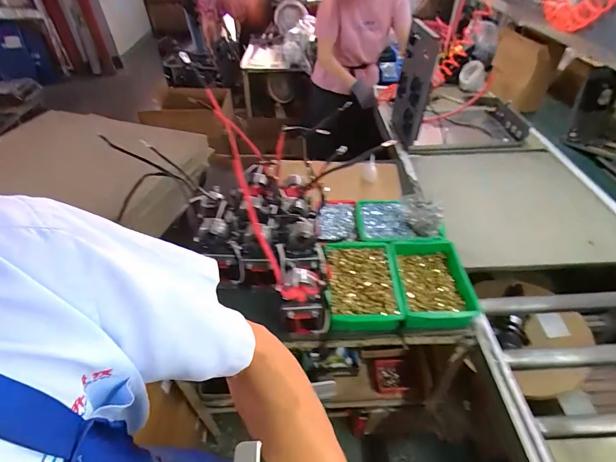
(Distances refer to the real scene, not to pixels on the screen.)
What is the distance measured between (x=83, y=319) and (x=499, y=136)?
5.894ft

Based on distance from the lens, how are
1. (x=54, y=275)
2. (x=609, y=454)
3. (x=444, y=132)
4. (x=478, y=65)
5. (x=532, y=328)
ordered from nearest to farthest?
(x=54, y=275) → (x=609, y=454) → (x=532, y=328) → (x=444, y=132) → (x=478, y=65)

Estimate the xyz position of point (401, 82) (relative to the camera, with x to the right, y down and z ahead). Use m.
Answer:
(0.473, -0.756, 1.700)

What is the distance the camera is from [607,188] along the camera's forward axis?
1.27 m

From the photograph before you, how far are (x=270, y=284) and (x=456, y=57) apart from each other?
2.19 meters

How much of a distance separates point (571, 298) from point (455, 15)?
84.48 inches

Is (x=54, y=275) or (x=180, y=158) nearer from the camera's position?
(x=54, y=275)

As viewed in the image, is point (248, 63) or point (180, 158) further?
point (248, 63)

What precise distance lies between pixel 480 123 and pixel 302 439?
5.779 feet

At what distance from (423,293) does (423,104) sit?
836mm

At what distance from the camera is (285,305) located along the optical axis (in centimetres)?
72.9

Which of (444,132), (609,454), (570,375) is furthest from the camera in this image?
(444,132)

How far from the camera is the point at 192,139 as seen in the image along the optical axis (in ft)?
3.88

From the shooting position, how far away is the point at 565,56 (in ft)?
6.00

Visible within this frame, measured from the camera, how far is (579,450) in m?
0.65

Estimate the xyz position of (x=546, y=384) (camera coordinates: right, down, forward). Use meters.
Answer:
(0.674, 0.434, 0.945)

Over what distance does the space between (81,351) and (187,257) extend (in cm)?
16.3

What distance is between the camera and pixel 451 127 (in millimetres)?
1653

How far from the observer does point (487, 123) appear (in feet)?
5.42

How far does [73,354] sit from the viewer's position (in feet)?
0.65

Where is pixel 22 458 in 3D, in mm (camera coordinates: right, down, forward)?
(-143, 114, 167)

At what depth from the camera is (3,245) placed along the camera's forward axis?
17.9 centimetres
